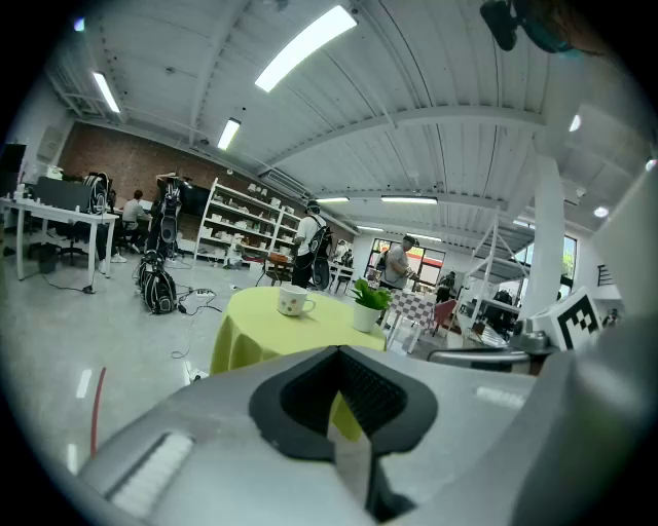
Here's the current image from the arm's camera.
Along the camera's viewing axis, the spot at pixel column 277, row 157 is 3.1m out.
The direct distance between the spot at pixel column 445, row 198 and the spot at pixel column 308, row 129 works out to 2.8m.
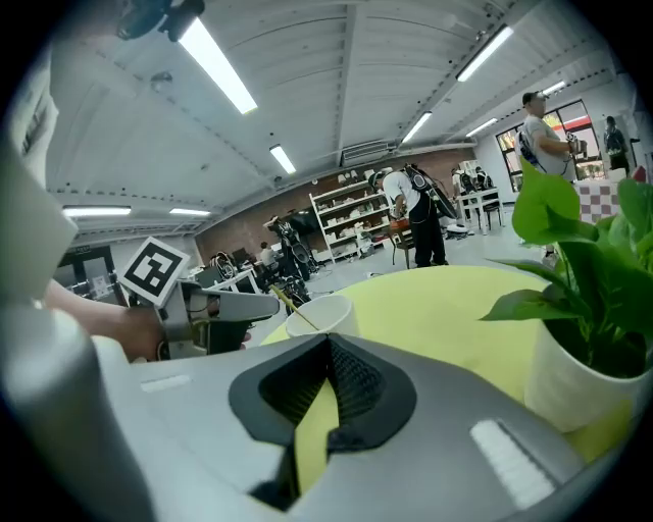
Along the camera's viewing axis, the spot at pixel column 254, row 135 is 2.0m out.
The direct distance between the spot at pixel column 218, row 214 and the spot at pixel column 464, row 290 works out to 5.5m.
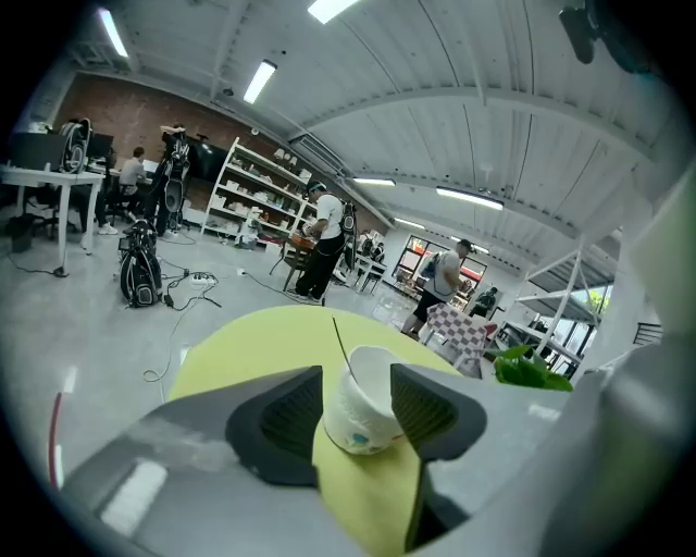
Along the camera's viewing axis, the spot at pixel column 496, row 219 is 2.6m out.
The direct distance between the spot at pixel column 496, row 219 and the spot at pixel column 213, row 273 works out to 4.9m.
